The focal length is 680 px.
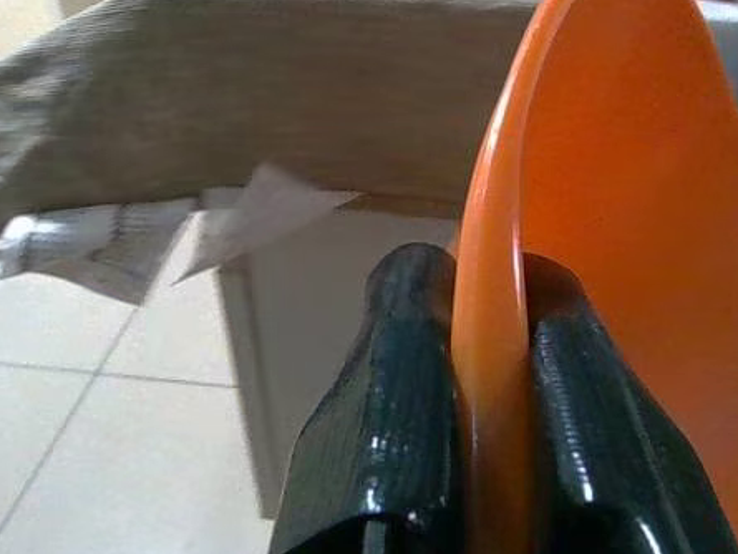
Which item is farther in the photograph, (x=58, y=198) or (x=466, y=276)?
(x=58, y=198)

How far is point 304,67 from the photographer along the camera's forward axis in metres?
0.263

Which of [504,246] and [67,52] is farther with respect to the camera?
[67,52]

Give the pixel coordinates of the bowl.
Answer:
(662, 246)

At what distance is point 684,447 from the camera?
0.061 meters

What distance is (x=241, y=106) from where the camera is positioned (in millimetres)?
276

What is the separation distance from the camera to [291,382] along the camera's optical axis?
0.435 metres

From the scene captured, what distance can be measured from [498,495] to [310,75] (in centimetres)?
22.7

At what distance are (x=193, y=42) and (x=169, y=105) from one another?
29 millimetres

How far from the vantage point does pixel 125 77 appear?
0.270m

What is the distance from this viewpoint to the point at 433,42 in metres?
0.251

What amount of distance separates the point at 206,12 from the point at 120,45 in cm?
3.7

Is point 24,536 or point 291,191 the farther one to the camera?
point 24,536

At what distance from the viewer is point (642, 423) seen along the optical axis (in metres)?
0.061

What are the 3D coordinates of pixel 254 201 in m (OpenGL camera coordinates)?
(-0.051, 0.034, -0.308)

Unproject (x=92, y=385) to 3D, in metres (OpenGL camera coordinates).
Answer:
(-0.413, -0.161, -1.055)

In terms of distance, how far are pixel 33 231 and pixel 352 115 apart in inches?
5.74

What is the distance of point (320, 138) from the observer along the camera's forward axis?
283 millimetres
